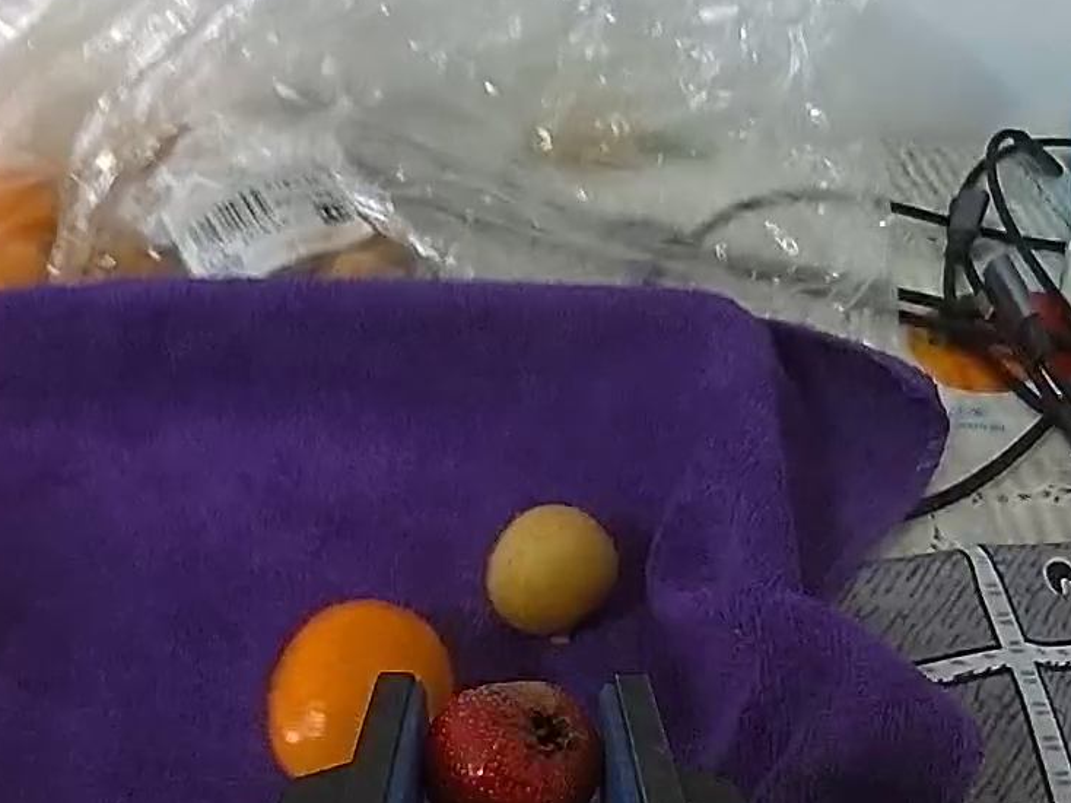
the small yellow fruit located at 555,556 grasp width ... 2.3 cm.
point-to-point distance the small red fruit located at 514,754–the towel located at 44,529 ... 15.7 cm.
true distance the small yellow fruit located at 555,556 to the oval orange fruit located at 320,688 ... 5.1 cm.
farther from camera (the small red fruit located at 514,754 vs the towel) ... The towel.
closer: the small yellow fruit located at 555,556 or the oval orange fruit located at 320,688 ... The oval orange fruit.
